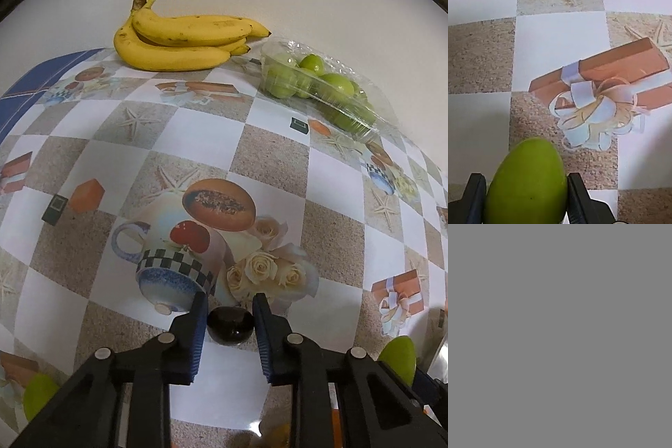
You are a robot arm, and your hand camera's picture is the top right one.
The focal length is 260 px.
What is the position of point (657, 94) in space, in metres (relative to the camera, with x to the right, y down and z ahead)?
(0.064, -0.012, 0.161)

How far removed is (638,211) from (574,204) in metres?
0.062

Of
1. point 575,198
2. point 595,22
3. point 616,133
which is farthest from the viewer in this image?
point 595,22

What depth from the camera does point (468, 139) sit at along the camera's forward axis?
0.161 m

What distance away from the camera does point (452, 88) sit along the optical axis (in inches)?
6.79

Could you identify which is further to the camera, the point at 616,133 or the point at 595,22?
the point at 595,22

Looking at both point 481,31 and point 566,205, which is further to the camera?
point 481,31

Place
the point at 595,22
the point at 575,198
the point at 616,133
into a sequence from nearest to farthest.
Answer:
the point at 575,198
the point at 616,133
the point at 595,22

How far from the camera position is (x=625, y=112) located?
0.159 meters

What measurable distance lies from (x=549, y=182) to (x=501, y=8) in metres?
0.145

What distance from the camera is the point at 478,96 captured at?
0.169 meters

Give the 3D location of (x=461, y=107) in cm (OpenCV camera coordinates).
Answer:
(-6.7, -0.3, 16.8)

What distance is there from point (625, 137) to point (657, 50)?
67 mm

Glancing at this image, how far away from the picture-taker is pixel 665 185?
14.5 centimetres

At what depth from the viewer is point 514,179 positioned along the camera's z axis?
4.07 inches

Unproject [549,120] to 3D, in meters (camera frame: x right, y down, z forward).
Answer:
(-0.007, 0.005, 0.161)

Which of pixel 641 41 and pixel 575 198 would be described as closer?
pixel 575 198

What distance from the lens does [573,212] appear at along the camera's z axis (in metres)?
0.101

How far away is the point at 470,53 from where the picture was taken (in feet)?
0.590

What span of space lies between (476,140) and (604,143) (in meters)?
0.081

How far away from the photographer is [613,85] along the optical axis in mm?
165

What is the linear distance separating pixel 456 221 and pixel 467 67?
0.124m

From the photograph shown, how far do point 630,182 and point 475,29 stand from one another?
6.13 inches
